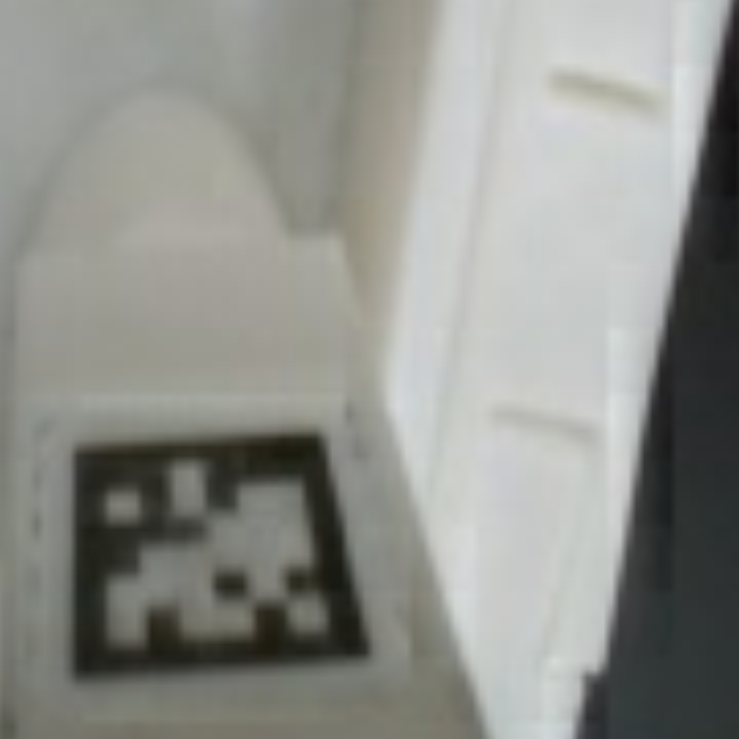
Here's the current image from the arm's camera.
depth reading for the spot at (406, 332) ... 13.2 centimetres.
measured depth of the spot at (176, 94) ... 14.7 centimetres.
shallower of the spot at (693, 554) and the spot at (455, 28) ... The spot at (455, 28).
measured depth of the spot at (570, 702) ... 14.6 centimetres.
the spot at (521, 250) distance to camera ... 13.3 centimetres.
